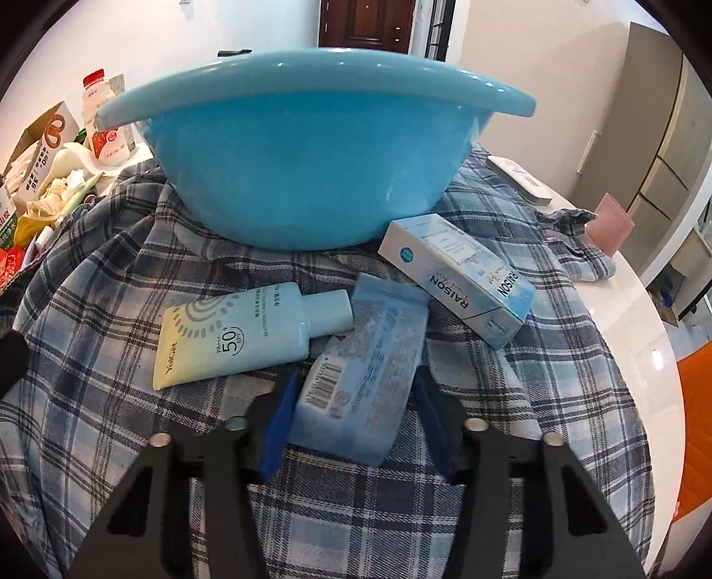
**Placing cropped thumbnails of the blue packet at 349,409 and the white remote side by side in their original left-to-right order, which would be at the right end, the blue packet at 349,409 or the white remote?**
the white remote

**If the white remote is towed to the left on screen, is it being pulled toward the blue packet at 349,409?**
yes

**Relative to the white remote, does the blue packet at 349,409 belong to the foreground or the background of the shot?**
the foreground

